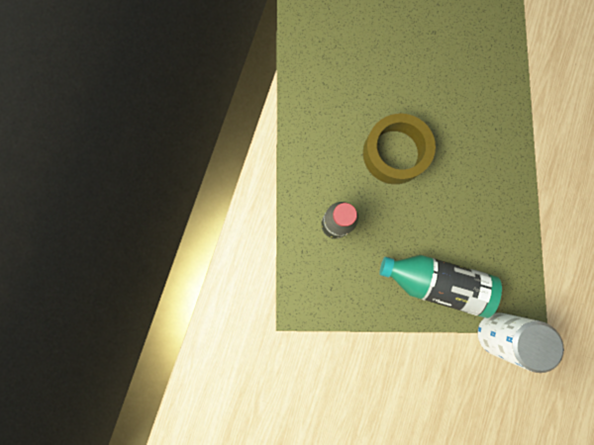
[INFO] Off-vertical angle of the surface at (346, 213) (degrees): 90
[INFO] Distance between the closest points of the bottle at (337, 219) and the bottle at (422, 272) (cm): 6.6
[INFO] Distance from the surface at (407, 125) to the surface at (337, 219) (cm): 22.6
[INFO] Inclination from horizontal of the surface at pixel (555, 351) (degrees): 0
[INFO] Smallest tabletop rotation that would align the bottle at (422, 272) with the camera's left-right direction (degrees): 16
